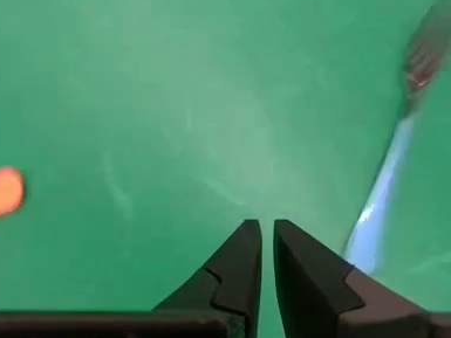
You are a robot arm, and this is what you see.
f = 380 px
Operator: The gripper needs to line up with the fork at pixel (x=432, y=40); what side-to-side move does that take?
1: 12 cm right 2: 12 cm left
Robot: 1
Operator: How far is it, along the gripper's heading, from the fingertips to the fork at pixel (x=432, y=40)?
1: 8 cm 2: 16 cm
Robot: 2
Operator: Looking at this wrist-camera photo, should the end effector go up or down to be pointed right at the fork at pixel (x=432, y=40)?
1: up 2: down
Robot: 1
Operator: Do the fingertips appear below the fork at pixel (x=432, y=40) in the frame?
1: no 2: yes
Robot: 2
